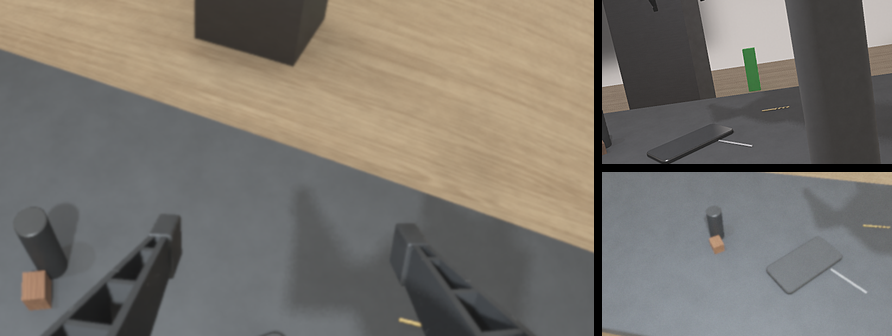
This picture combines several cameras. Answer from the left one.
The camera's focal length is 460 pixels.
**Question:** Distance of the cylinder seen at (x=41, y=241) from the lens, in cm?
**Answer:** I'd estimate 35.2 cm.

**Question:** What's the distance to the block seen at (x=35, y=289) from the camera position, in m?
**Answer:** Somewhere near 0.363 m.

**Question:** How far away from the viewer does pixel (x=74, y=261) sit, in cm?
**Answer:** It's roughly 41.5 cm from the lens.

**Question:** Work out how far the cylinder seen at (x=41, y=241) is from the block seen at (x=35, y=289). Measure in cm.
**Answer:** About 5.3 cm apart.

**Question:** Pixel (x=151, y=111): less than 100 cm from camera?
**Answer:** Yes

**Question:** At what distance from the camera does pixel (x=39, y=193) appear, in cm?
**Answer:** It's roughly 46.1 cm from the lens.

